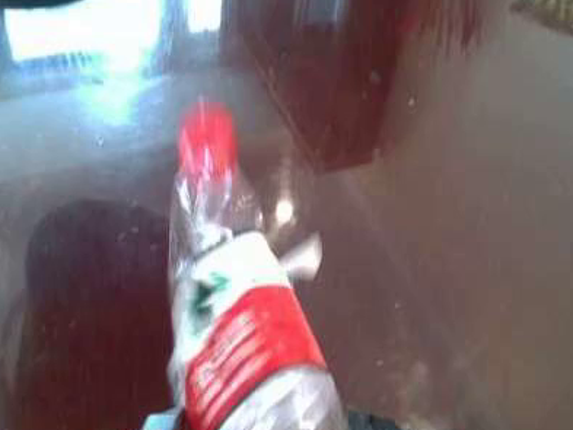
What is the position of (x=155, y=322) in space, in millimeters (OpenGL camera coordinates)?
(-74, -45, -258)

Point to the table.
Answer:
[524, 209]

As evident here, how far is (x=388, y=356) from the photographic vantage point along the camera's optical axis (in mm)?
266

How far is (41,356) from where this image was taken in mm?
233

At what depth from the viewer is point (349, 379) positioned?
254 mm

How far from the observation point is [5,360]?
228 millimetres

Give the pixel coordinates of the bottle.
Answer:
(241, 337)

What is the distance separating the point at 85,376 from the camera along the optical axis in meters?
0.23

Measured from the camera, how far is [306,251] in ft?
1.00

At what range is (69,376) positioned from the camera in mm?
229

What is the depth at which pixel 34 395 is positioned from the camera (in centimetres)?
21.9
